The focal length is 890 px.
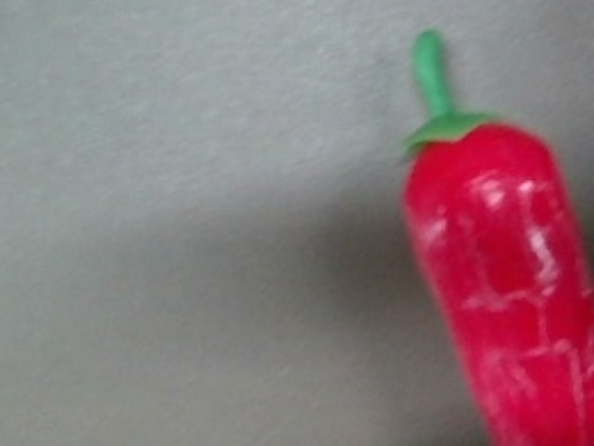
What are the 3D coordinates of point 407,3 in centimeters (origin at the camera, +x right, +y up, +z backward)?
(2.2, 4.4, -17.6)

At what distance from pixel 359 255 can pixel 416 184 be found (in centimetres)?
2.8

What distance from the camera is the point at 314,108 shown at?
181mm

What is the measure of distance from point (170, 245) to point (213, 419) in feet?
0.121

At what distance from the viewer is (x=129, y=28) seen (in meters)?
0.184

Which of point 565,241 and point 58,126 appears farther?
point 58,126

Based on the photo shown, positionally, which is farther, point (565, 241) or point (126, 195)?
point (126, 195)

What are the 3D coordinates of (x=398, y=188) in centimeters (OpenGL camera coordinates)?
(2.1, 0.7, -18.0)

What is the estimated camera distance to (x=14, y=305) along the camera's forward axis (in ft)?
0.631

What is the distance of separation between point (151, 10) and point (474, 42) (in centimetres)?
6.4

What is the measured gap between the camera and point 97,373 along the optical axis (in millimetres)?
192

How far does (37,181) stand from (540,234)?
0.332 feet

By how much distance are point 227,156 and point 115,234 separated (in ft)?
0.091

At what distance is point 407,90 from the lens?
0.178 m

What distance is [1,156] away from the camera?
0.190m

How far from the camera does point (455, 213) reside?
0.154m

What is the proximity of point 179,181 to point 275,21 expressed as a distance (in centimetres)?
3.8

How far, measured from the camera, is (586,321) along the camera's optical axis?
0.517 feet

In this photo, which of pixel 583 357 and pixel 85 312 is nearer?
pixel 583 357

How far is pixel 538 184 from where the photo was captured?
0.155 m

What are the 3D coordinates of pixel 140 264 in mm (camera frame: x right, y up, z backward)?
(-31, -8, -188)
